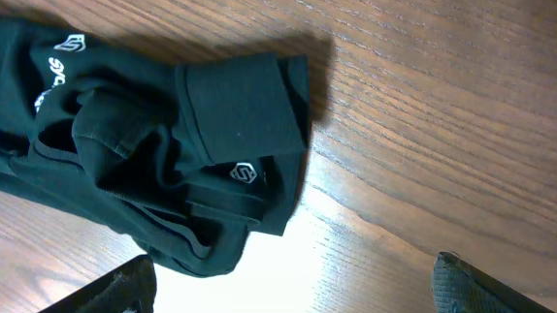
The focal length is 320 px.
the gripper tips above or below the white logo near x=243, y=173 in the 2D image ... below
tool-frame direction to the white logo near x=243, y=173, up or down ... down
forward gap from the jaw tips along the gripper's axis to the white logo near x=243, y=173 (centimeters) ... 12.5
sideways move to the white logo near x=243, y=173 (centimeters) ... left by 3.4
